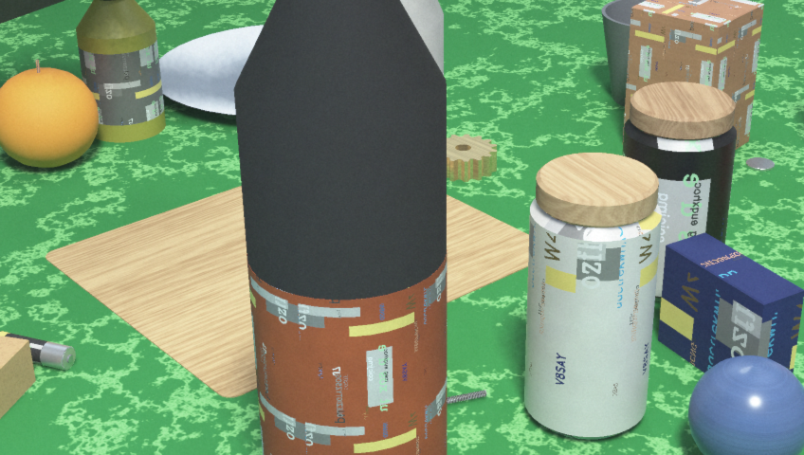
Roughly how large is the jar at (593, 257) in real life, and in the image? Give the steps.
True span ≈ 15.2 cm
Edges: (583, 438), (599, 153)
Span in the image = sqrt((599 - 583)^2 + (438 - 153)^2) = 285 px
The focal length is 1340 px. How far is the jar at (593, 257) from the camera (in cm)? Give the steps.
Distance = focal length * true span / span in the image = 1340 * 15.2 / 285 = 71.5 cm
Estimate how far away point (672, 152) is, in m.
0.794
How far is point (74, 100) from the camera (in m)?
1.015
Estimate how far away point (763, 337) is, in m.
0.725
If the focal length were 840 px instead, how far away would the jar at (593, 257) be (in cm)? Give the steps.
Distance = focal length * true span / span in the image = 840 * 15.2 / 285 = 44.8 cm
